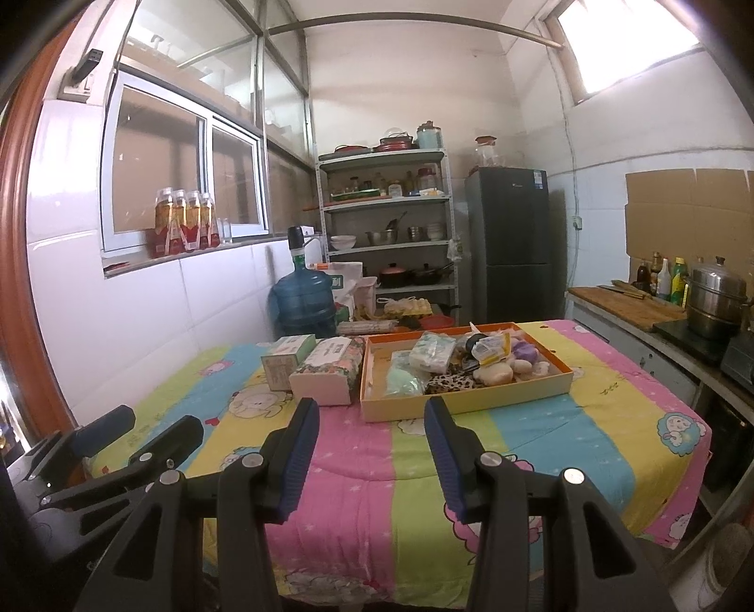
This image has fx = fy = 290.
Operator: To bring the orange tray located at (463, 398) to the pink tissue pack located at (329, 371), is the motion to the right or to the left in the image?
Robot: Left
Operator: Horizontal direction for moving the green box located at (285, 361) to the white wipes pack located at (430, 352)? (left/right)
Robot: Right
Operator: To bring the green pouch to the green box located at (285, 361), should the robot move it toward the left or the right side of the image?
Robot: Left
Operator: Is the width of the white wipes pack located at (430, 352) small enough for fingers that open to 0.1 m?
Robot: Yes
